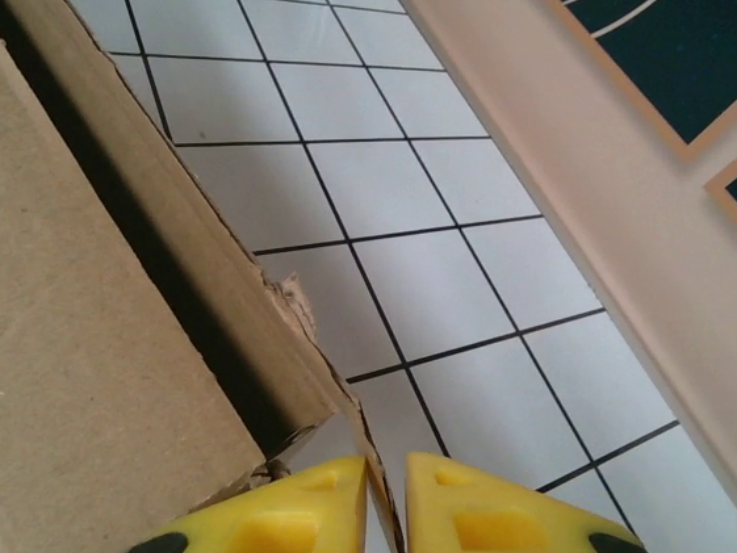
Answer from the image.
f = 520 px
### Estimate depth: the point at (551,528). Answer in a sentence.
I'd say 0.063 m.

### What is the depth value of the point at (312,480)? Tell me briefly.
0.079 m, roughly.

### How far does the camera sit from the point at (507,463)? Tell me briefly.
Roughly 0.313 m from the viewpoint.

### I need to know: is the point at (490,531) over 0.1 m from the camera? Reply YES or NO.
NO.

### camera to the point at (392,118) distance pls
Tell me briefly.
Maybe 0.473 m.

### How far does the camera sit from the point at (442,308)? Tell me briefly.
0.366 m, roughly.

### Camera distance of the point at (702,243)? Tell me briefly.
Estimated at 0.388 m.

